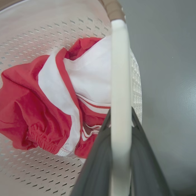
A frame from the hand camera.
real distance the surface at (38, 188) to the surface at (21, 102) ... 5 in
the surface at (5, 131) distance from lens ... 9 in
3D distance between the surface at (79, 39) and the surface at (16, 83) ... 5 in
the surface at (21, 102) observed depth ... 8 in
